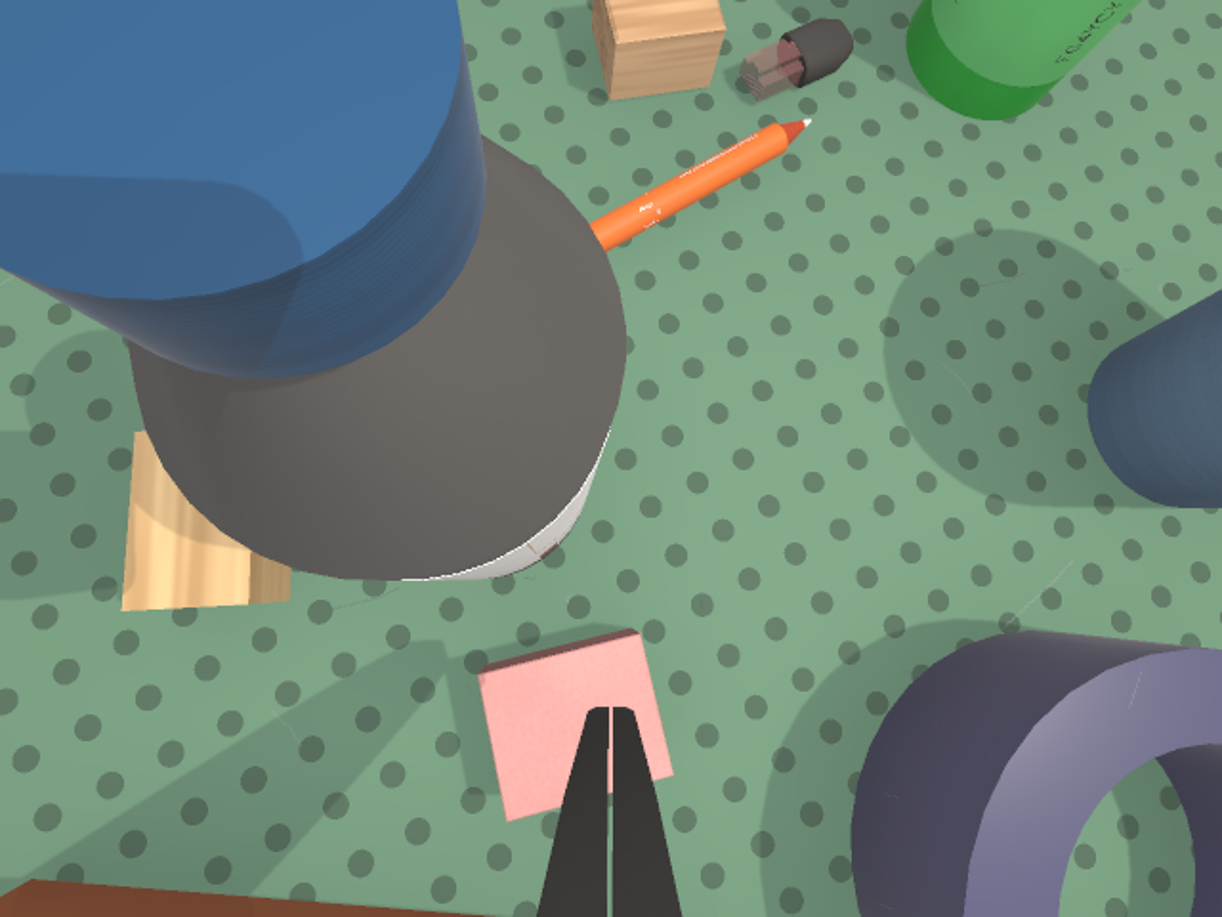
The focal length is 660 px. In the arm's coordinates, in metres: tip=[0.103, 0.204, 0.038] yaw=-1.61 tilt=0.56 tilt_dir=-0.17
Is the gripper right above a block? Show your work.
Block: at (554, 715)
Going straight down, the gripper lands at: (594, 675)
Offset right in the picture ≈ -0.010 m
Offset up in the picture ≈ -0.009 m
Picture right, in the arm's axes = (cos(yaw), sin(yaw)) = (cos(-1.61), sin(-1.61)) = (-0.039, -0.999)
Picture up, in the arm's axes = (-sin(yaw), cos(yaw)) = (0.999, -0.039)
Move = offset right × picture right + offset up × picture up = -0.010 × (-0.039, -0.999) + (-0.009) × (0.999, -0.039) = (-0.009, 0.010) m
Goal = tip + move = (0.103, 0.204) + (-0.009, 0.010) = (0.094, 0.214) m
Length of the move = √((-0.009)² + 0.010²) = 0.013 m
Lined up (within 0.02 m)? 0.013 < 0.02, so yes
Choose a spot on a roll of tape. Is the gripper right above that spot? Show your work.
Roll of tape: at (1030, 770)
Going straight down, the gripper lands at: (594, 675)
Offset right in the picture ≈ 0.084 m
Offset up in the picture ≈ -0.014 m
Picture right, in the arm's axes = (cos(yaw), sin(yaw)) = (cos(-1.61), sin(-1.61)) = (-0.039, -0.999)
Picture up, in the arm's axes = (-sin(yaw), cos(yaw)) = (0.999, -0.039)
Move = offset right × picture right + offset up × picture up = 0.084 × (-0.039, -0.999) + (-0.014) × (0.999, -0.039) = (-0.017, -0.083) m
Goal = tip + move = (0.103, 0.204) + (-0.017, -0.083) = (0.086, 0.121) m
Length of the move = √((-0.017)² + (-0.083)²) = 0.085 m
Lined up (within 0.02 m)? 0.085 ≥ 0.02, so no
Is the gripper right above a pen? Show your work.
Pen: at (695, 184)
Going straight down, the gripper lands at: (594, 675)
Offset right in the picture ≈ 0.028 m
Offset up in the picture ≈ 0.133 m
Picture right, in the arm's axes = (cos(yaw), sin(yaw)) = (cos(-1.61), sin(-1.61)) = (-0.039, -0.999)
Picture up, in the arm's axes = (-sin(yaw), cos(yaw)) = (0.999, -0.039)
Move = offset right × picture right + offset up × picture up = 0.028 × (-0.039, -0.999) + 0.133 × (0.999, -0.039) = (0.132, -0.033) m
Goal = tip + move = (0.103, 0.204) + (0.132, -0.033) = (0.235, 0.171) m
Length of the move = √(0.132² + (-0.033)²) = 0.136 m
Lined up (within 0.02 m)? 0.136 ≥ 0.02, so no
